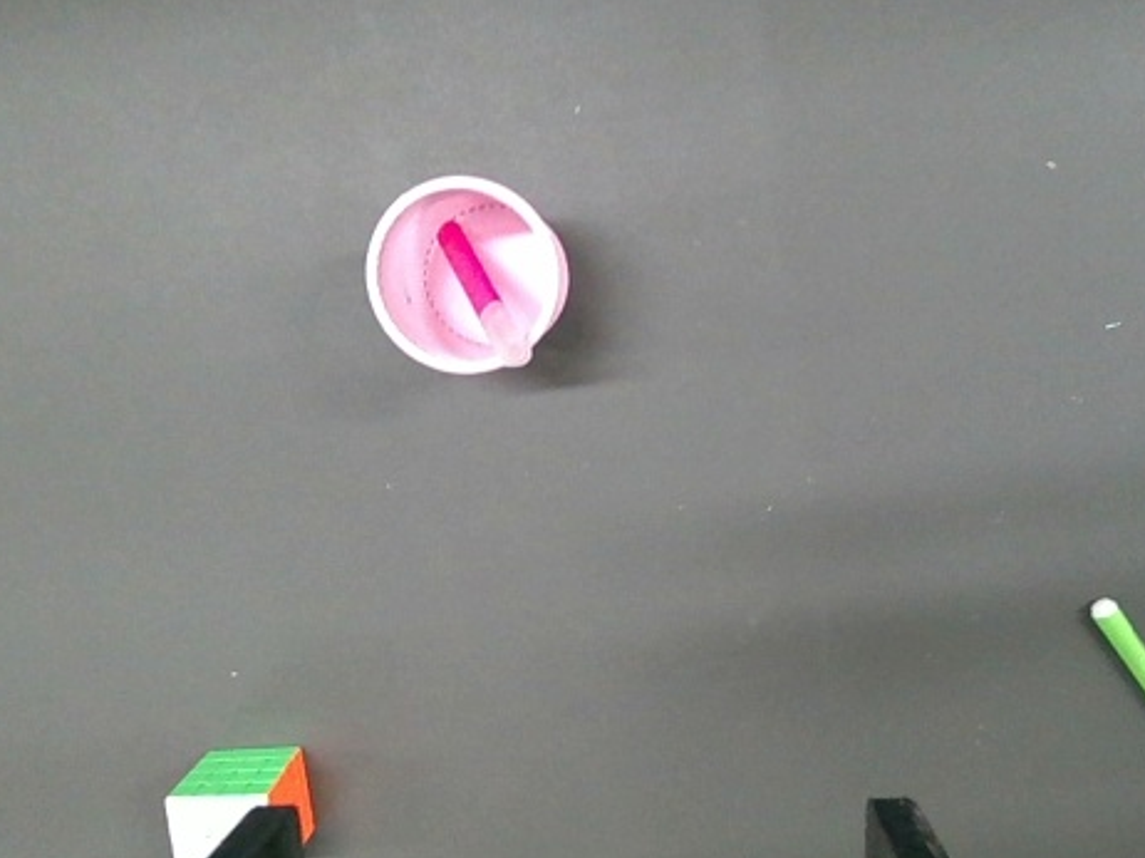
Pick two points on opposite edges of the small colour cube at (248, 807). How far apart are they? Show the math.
Actual size ~ 8.1 cm
Endpoints: (170, 820), (311, 797)
Size in the image = sqrt((311 - 170)**2 + (820 - 797)**2) = 143 px
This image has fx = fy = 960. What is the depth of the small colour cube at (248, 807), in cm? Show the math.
Distance from the camera = focal length * actual size / size in the image = 960 * 8.1 / 143 = 54.4 cm
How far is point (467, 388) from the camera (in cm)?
55.6
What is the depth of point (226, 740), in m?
0.605
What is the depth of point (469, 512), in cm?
57.2
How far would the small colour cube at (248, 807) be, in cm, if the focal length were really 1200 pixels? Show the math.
Distance from the camera = focal length * actual size / size in the image = 1200 * 8.1 / 143 = 68.0 cm
